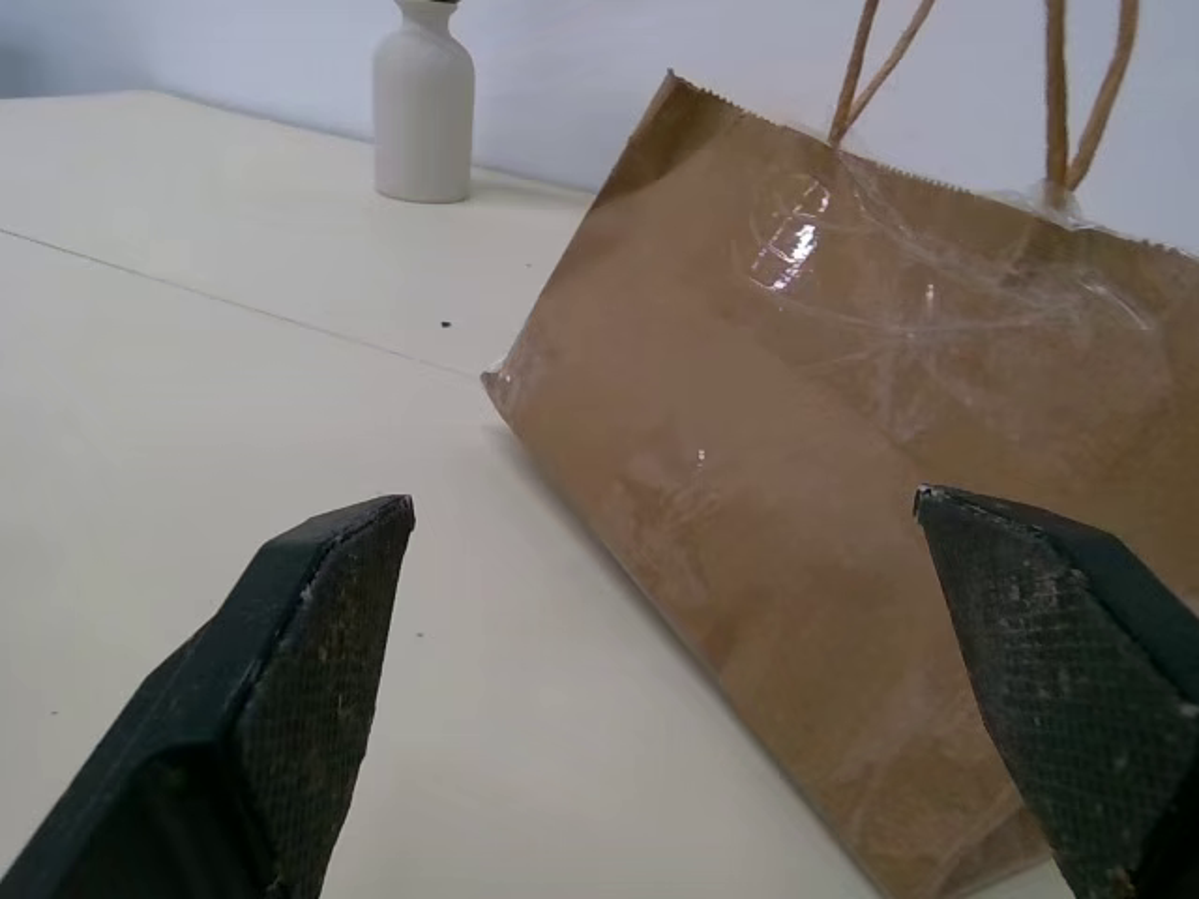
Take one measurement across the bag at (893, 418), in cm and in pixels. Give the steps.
Real size ~ 13.1 cm
Endpoints: (702, 657), (1056, 216)
Size in the image = sqrt((1056 - 702)**2 + (657 - 216)**2) = 566 px
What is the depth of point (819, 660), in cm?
17.1
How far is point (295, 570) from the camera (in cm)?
7.3
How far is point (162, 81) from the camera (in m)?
0.842
